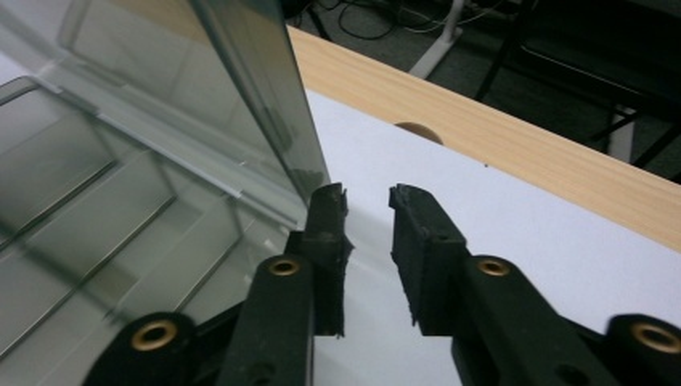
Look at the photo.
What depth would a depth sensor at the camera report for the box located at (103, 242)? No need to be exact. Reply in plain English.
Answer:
Around 0.17 meters.
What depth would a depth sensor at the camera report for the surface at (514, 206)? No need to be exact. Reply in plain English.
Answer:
Around 0.22 meters.
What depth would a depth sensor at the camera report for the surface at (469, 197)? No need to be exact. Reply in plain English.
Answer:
Around 0.22 meters.
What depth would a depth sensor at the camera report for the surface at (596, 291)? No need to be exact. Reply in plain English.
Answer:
Around 0.19 meters.
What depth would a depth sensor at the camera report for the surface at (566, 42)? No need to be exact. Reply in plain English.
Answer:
Around 0.81 meters.
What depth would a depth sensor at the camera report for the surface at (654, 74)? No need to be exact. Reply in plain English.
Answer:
Around 0.76 meters.
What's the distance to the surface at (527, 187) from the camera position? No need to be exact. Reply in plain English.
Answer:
Somewhere near 0.23 meters.
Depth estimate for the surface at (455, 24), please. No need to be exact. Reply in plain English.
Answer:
About 1.43 meters from the camera.
